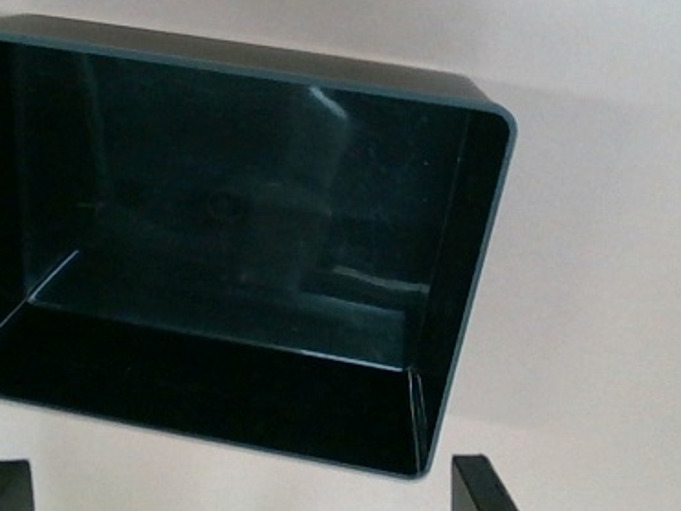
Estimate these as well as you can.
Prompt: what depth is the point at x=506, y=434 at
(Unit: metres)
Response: roughly 0.545m

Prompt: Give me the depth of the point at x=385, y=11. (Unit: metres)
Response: roughly 0.415m

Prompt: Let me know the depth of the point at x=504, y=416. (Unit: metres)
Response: roughly 0.538m

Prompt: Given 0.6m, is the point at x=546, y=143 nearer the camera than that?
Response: yes

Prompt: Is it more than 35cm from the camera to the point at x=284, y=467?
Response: yes

